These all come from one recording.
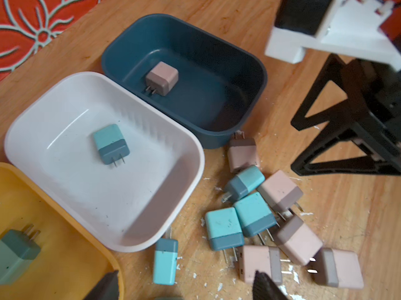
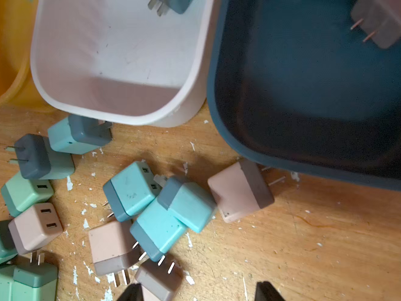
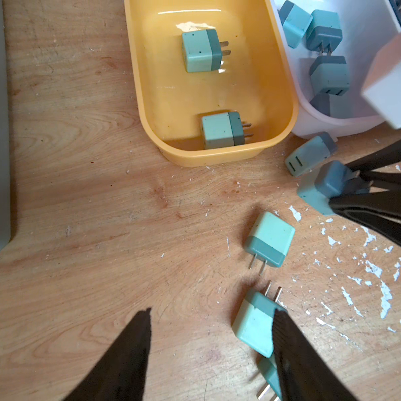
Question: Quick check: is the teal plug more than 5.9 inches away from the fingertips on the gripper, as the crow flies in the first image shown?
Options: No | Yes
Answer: Yes

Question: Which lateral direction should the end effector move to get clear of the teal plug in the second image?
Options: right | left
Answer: right

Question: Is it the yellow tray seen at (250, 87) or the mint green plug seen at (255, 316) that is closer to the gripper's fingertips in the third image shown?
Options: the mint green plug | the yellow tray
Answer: the mint green plug

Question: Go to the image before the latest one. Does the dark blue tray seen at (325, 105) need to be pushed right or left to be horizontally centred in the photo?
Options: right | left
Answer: left

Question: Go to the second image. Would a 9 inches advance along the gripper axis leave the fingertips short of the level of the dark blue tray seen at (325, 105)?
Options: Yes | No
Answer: No

